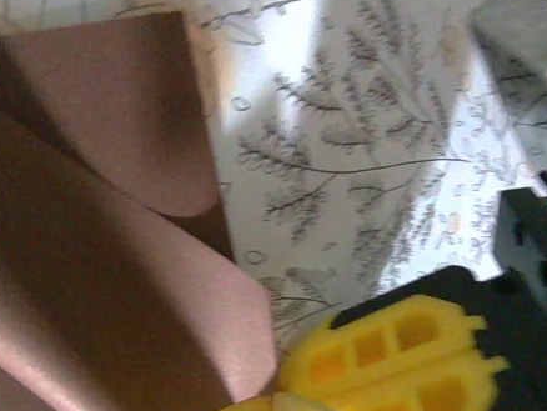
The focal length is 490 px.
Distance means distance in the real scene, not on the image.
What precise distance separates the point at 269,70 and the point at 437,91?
3.28 inches

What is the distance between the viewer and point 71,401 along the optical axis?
8.5cm

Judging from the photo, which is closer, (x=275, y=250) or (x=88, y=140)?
(x=88, y=140)

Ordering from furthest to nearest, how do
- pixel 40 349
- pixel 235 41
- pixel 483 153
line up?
pixel 483 153 → pixel 235 41 → pixel 40 349

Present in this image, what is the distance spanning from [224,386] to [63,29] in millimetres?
83

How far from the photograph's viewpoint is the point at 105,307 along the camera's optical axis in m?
0.090

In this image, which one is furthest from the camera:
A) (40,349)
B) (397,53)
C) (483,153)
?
(483,153)

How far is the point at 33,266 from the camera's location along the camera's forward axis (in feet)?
0.262

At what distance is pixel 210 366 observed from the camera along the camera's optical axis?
0.362ft

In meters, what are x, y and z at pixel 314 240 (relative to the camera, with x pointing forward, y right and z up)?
(0.137, 0.011, -0.010)

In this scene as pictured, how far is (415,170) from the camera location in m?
0.172

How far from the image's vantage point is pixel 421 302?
11.7cm

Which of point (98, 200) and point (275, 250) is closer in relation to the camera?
point (98, 200)

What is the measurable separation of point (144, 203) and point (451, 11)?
5.42 inches

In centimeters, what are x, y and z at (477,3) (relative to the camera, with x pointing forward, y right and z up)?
(19.2, 7.8, 7.7)

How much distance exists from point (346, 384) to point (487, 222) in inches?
5.53

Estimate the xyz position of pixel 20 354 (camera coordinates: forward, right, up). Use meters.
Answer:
(0.079, -0.042, -0.025)

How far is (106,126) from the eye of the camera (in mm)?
91

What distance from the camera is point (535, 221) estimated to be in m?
0.125

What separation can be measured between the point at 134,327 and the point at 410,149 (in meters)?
0.113

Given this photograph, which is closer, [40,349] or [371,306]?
[40,349]

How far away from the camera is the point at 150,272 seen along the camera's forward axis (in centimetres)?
9.8

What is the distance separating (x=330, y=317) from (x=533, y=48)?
3.33 inches
